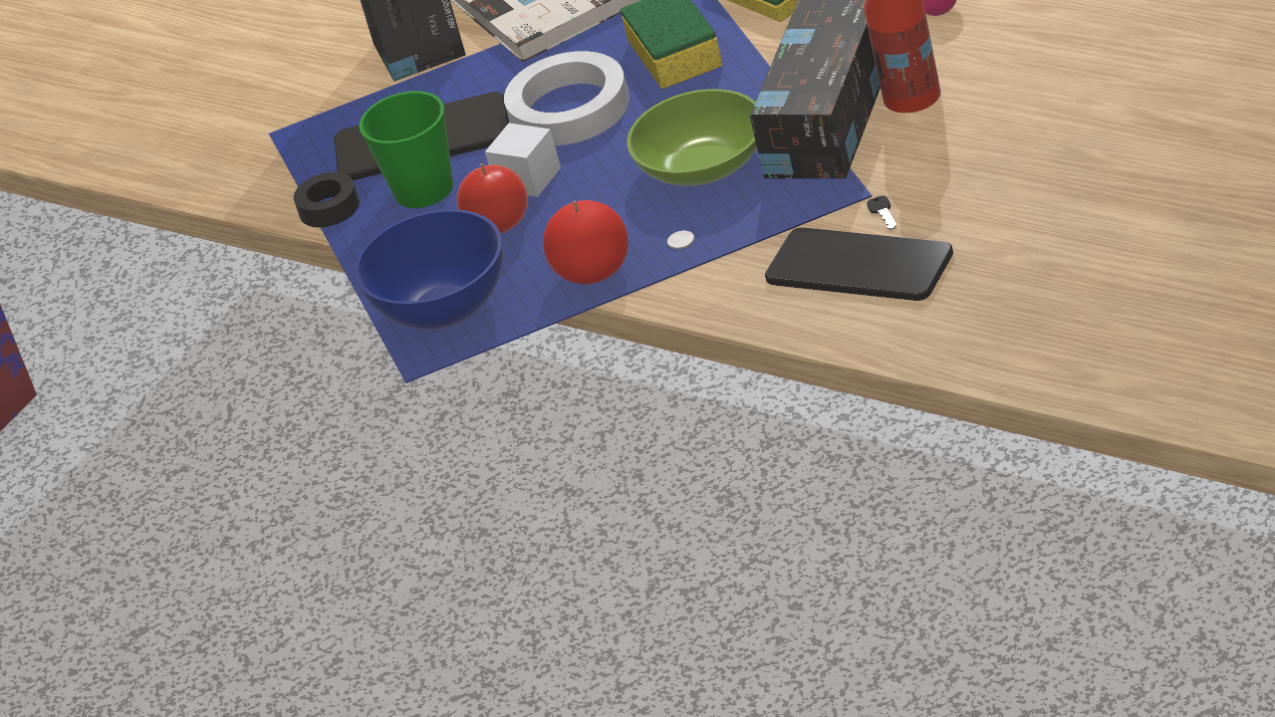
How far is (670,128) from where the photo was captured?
3.25m

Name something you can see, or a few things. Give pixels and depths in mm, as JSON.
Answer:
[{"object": "bowl", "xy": [431, 268], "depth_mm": 3168}, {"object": "phone", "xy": [860, 264], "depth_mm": 3056}]

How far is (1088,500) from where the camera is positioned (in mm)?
4014

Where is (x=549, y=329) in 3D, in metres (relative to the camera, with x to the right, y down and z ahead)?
(-0.104, -0.035, 4.450)

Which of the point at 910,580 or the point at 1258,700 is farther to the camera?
the point at 910,580

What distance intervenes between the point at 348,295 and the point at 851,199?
154.6 cm

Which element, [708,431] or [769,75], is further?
[708,431]

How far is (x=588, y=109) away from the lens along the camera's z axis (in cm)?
328.2

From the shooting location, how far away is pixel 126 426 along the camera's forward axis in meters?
4.48

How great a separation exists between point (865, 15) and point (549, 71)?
0.995ft

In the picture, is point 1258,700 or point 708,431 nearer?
point 1258,700

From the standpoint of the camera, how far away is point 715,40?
10.869ft

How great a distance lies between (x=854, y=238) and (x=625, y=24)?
400 mm

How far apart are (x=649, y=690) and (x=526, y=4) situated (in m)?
0.84

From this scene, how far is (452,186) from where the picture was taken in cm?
327.5

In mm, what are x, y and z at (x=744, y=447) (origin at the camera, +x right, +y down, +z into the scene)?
(120, 100, 4204)

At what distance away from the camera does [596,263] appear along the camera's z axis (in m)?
3.09

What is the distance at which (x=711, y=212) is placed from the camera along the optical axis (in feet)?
10.39
